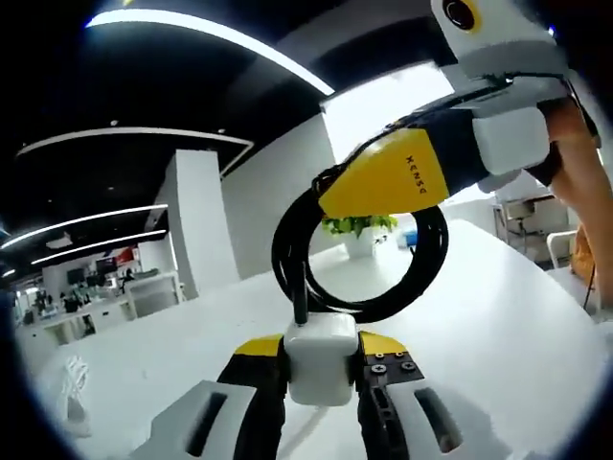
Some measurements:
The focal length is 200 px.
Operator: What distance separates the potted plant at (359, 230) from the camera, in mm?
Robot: approximately 817 millimeters
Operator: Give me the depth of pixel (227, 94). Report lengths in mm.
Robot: approximately 1763 millimeters
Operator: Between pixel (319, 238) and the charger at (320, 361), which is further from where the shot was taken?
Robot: pixel (319, 238)
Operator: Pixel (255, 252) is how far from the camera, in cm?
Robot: approximately 341.1 centimeters
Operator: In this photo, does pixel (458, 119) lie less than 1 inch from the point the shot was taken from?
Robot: no
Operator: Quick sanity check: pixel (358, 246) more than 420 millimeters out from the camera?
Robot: yes
